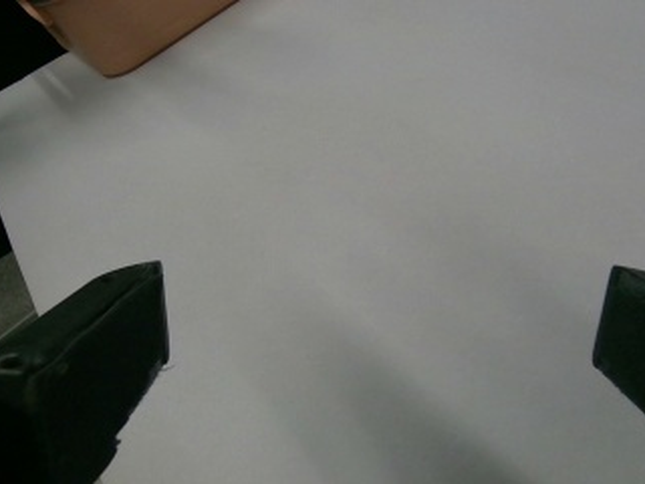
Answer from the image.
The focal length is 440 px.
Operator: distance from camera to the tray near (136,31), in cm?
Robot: I'd say 39.5 centimeters.
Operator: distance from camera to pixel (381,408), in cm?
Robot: I'd say 16.0 centimeters.
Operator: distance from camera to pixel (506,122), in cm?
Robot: I'd say 22.8 centimeters.
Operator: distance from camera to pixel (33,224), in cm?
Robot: I'd say 30.9 centimeters.
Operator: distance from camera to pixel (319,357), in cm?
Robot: I'd say 18.1 centimeters.
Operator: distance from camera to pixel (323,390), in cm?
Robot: I'd say 17.2 centimeters.
